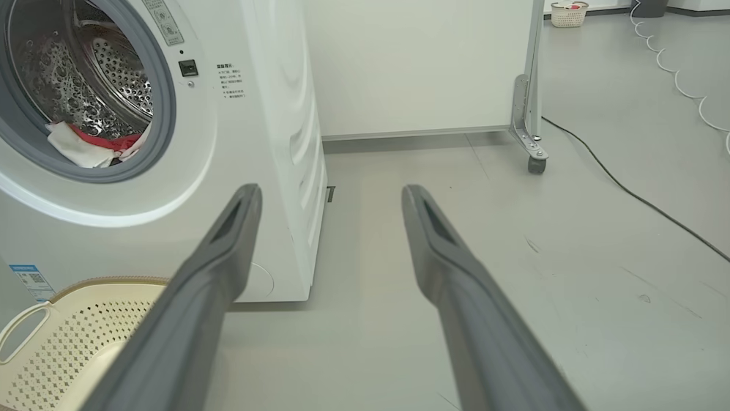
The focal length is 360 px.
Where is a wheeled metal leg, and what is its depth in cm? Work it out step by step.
Location: (520, 90)
Opposite edges: (514, 87), (536, 172)
Size in pixels = sqrt((536 - 514)^2 + (172 - 87)^2) = 88 px
True size ≈ 24.6 cm
Depth = focal length * true size / size in pixels = 360 * 24.6 / 88 = 100.6 cm
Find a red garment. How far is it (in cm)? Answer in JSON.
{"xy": [117, 145], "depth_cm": 60.3}
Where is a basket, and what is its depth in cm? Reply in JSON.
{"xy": [33, 387], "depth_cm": 49.4}
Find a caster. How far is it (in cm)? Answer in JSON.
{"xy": [537, 163], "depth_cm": 92.2}
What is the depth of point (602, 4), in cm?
249.9
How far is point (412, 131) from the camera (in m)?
1.092
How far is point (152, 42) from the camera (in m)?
0.440
